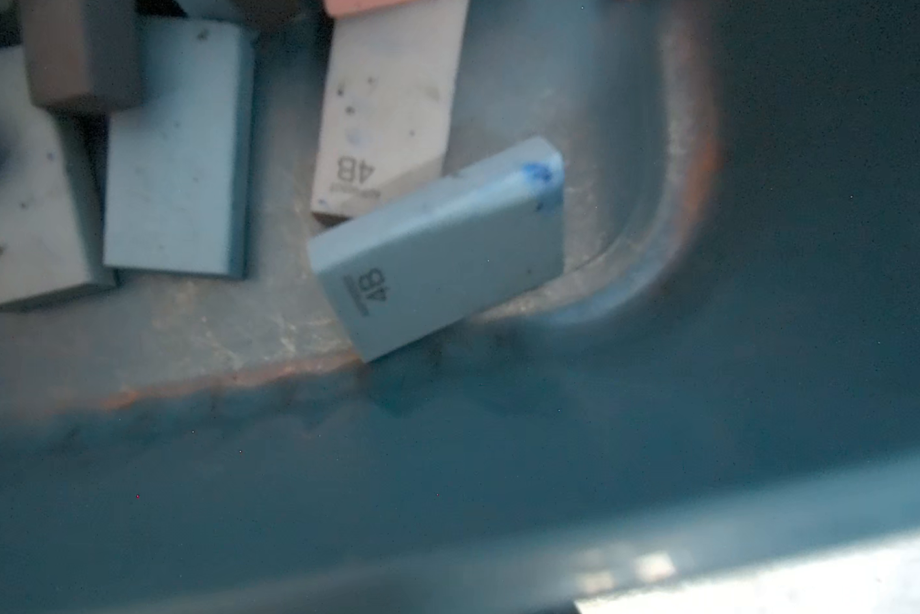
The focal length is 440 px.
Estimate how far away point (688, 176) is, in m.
0.089
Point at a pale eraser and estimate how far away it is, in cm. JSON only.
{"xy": [393, 48], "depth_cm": 8.2}
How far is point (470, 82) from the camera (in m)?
0.092
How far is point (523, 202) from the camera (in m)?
0.072
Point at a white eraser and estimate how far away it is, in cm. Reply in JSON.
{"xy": [423, 262], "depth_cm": 7.6}
